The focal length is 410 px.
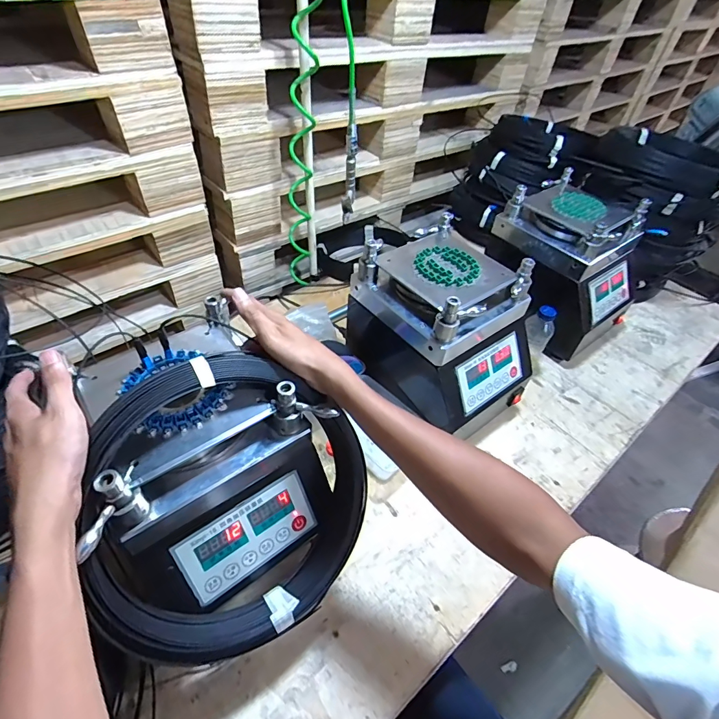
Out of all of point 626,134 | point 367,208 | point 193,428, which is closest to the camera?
point 193,428

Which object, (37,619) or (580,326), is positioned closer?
(37,619)

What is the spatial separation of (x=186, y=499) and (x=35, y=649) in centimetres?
16.1

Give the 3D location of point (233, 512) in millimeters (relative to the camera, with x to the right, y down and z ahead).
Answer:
(-139, 169, 450)

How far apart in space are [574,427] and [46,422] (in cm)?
82.8

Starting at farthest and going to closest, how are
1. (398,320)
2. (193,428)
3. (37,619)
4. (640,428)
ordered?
(640,428) > (398,320) > (193,428) > (37,619)

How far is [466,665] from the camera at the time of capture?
1.194 meters

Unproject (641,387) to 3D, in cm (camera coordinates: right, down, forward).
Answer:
(61.7, 6.2, 89.0)

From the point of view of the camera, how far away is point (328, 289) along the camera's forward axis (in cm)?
102.4

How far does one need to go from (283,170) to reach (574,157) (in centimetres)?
71.3

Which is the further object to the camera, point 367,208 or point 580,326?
point 367,208

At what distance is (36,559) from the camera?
0.900ft

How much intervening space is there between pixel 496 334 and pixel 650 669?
54.5cm

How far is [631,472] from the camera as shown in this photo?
1.623 m

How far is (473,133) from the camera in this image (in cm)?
124.5

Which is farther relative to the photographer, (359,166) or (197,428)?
(359,166)

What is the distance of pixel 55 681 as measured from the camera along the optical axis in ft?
0.813

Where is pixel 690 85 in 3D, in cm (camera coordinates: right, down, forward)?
(165.4, -136.6, 203.2)

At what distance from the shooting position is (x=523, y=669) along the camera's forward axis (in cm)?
116.0

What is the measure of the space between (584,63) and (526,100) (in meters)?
0.349

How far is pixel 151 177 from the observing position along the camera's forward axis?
0.771 m

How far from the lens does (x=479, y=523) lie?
1.203ft

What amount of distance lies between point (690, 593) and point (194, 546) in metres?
0.425
